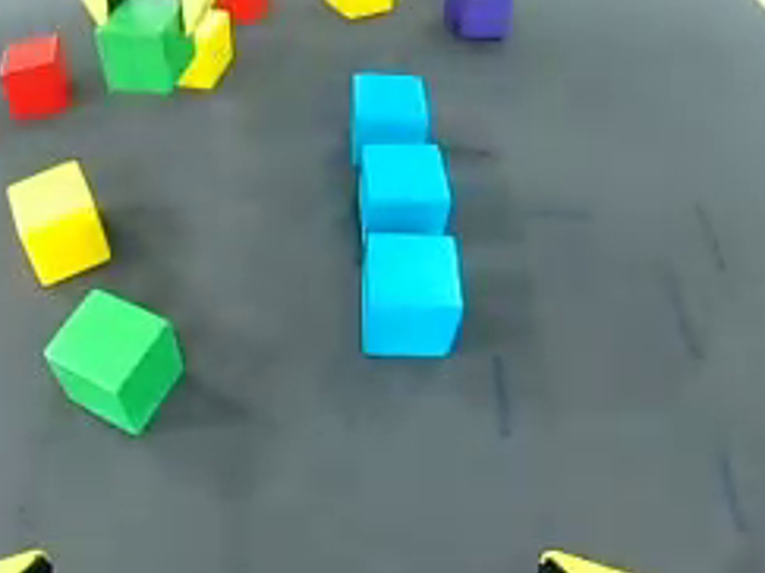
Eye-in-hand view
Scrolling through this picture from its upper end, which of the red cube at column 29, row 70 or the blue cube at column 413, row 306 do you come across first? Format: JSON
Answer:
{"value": "the red cube"}
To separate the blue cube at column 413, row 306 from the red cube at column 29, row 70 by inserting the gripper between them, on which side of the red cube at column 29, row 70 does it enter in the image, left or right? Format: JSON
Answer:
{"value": "right"}
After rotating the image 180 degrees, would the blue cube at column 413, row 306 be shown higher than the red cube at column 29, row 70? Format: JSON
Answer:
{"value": "yes"}
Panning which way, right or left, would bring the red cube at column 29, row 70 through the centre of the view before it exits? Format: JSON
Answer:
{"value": "left"}
